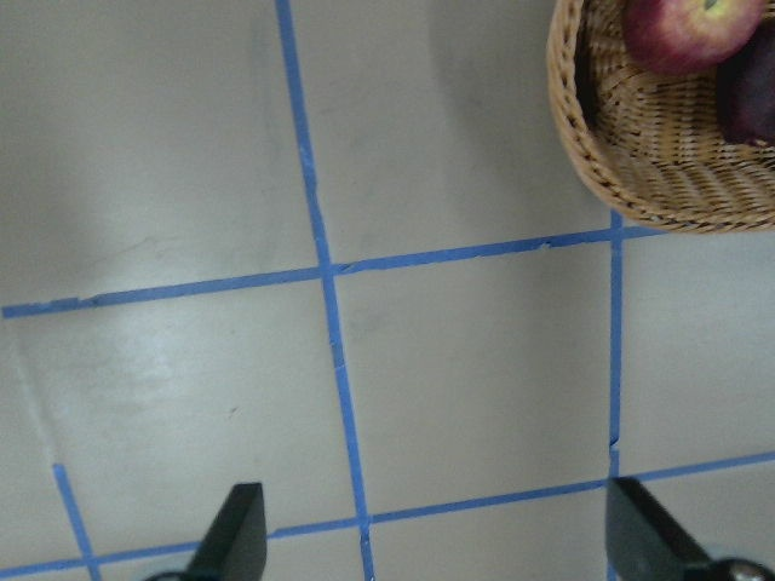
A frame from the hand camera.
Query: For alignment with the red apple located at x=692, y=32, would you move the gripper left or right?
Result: right
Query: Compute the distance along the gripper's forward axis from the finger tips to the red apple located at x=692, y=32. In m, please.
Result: around 0.210 metres
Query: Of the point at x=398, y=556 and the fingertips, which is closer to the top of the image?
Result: the fingertips
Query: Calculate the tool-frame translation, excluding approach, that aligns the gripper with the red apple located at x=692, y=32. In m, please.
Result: 0.174 metres to the right, then 0.196 metres up
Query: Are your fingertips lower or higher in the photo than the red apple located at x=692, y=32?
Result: lower
